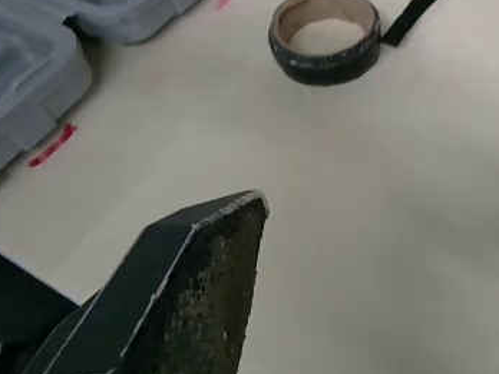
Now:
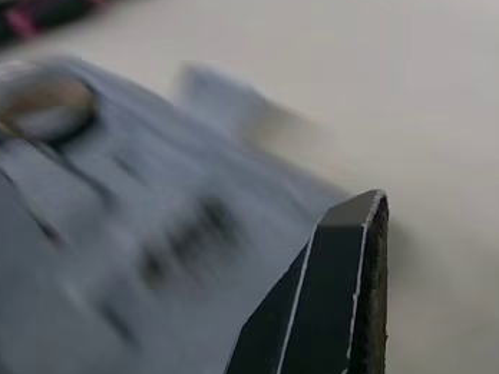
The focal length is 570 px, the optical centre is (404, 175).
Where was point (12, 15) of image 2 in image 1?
out of view
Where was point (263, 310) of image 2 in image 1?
on the gripper
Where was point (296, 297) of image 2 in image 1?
on the gripper
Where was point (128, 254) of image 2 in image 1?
out of view
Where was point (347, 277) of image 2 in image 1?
on the gripper
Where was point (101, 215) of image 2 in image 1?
out of view
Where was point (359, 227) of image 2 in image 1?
on the gripper
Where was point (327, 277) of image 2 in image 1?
on the gripper
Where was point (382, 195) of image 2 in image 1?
on the gripper
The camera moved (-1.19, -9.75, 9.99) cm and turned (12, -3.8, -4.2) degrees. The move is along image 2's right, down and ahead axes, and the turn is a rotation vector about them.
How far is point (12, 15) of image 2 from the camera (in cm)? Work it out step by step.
Match in image 1: out of view, so can't triangulate
Estimated depth ≈ 31.2 cm
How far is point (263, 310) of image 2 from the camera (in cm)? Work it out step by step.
Match in image 1: it moves with the camera, so can't triangulate
Estimated depth ≈ 6.6 cm
